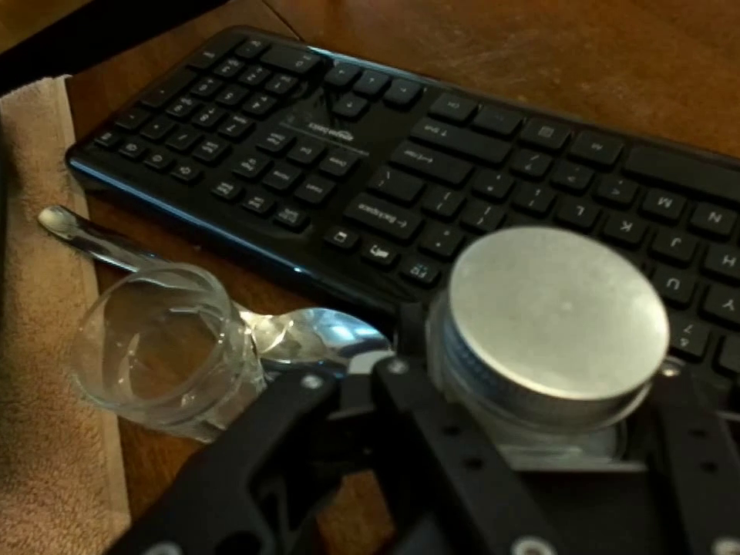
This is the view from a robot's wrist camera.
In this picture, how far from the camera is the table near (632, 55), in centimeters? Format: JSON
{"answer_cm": 29.8}
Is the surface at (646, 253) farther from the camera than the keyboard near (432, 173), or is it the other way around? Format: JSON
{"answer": "keyboard near (432, 173)"}
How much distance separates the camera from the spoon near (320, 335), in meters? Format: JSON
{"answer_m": 0.219}
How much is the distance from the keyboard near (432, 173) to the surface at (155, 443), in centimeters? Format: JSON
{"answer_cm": 15.9}
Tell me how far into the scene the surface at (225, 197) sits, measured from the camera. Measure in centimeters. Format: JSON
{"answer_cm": 25.7}
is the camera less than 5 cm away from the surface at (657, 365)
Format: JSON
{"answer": false}
